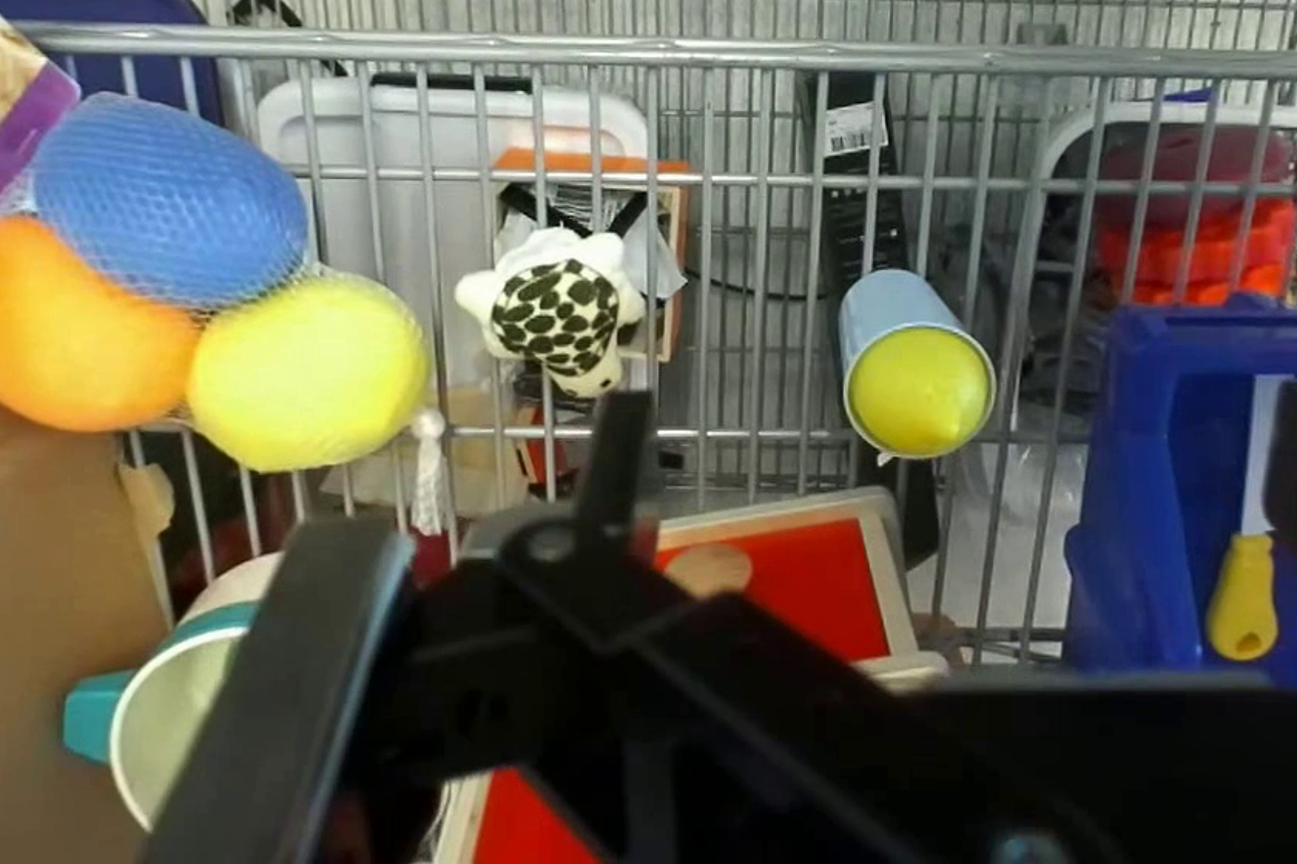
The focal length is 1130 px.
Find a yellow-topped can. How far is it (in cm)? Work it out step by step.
Location: (919, 371)
Edges: (847, 416), (959, 322)
Apparent span = √((959 − 847)² + (416 − 322)²) = 146 px
Physical span ≈ 4.7 cm
Distance = focal length × physical span / apparent span = 1130 × 4.7 / 146 = 36.4 cm
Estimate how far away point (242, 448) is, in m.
0.383
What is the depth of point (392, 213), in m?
0.828
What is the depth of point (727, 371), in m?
1.151
